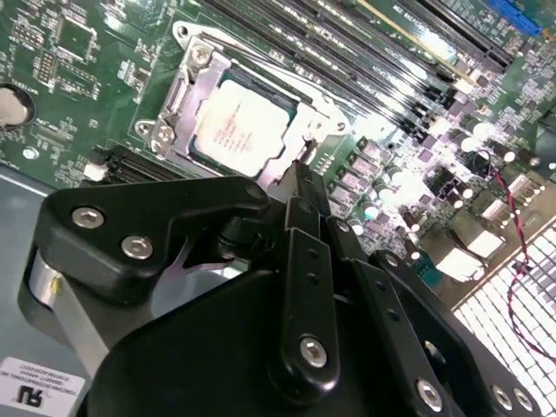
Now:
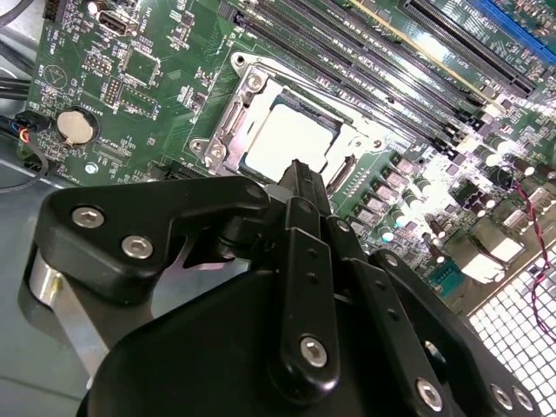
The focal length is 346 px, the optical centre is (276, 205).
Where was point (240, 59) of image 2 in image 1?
[183, 30]
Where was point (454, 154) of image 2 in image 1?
[424, 136]
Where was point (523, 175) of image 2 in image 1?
[504, 163]
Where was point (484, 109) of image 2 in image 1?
[455, 84]
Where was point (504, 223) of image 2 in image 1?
[483, 215]
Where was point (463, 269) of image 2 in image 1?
[438, 266]
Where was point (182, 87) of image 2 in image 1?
[122, 62]
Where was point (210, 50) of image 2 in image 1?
[150, 20]
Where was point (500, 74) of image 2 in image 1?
[474, 46]
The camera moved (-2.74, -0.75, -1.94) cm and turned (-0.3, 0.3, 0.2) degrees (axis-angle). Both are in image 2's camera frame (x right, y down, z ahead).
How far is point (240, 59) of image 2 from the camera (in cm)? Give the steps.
In image 1: (183, 30)
Lens distortion: small
With the camera's turn undone = (183, 30) rotated by (0.3, -0.3, -0.2) degrees = (180, 28)
Shift in x = 180 - 240 = -60 px
Pixels from centre = 180 - 276 = -96 px
Depth = (focal length · move right - pixels from centre · move ahead) / shift = (346 · (-2.74) - (-96) · (-1.94)) / (-60) = (-948.04 - 186.24) / (-60) = -1134.28 / (-60) = 18.9 cm
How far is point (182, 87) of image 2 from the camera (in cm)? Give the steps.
In image 1: (122, 62)
Lens distortion: small
With the camera's turn undone = (122, 62) rotated by (0.3, -0.3, -0.2) degrees = (119, 60)
Shift in x = 119 - 182 = -63 px
Pixels from centre = 119 - 276 = -157 px
Depth = (focal length · move right - pixels from centre · move ahead) / shift = (346 · (-2.74) - (-157) · (-1.94)) / (-63) = (-948.04 - 304.58) / (-63) = -1252.62 / (-63) = 19.9 cm
